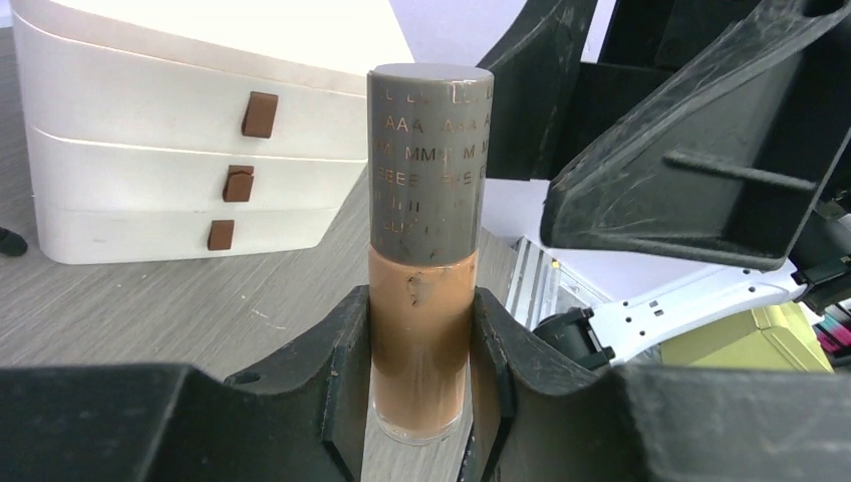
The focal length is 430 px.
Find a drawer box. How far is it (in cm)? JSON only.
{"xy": [92, 176], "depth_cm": 31.6}
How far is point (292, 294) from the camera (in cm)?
48.1
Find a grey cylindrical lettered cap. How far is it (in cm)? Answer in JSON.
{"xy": [430, 97], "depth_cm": 9.1}
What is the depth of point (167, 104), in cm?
29.4
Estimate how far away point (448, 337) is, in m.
0.123
